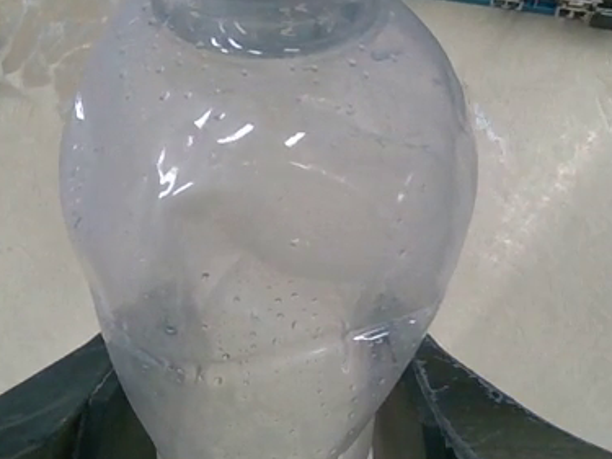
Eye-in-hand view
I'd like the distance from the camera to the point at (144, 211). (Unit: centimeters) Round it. 8 cm.
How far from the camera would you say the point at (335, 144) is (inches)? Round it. 3 in.
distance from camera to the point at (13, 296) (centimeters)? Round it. 33 cm.
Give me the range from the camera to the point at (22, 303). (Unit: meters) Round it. 0.33 m.
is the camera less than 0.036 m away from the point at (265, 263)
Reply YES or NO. NO.
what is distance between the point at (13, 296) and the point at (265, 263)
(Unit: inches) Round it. 11 in.
